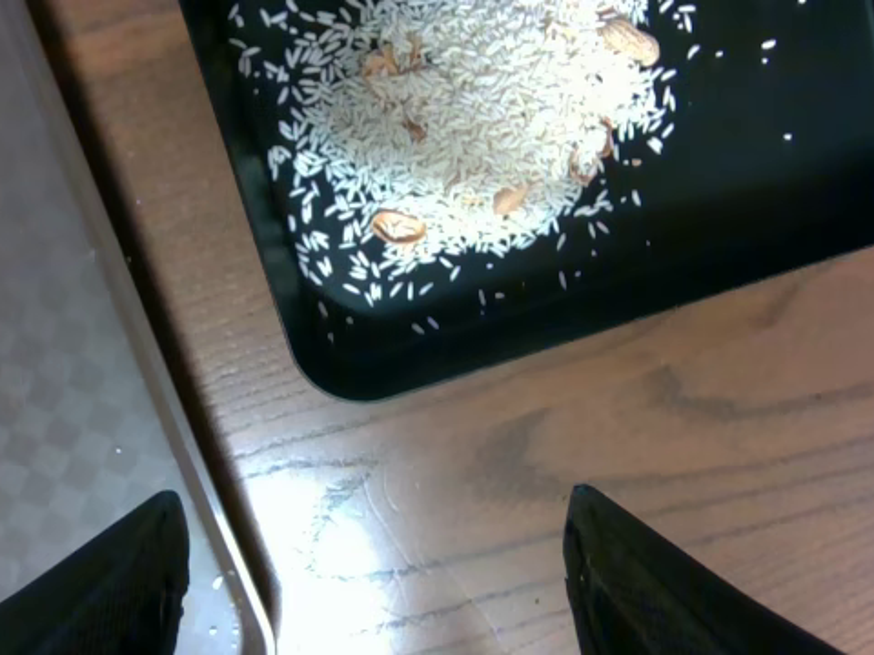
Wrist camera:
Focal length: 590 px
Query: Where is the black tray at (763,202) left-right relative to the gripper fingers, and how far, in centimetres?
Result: Best guess: 16.1 cm right.
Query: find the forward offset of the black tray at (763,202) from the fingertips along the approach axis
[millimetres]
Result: I'd say 166 mm.
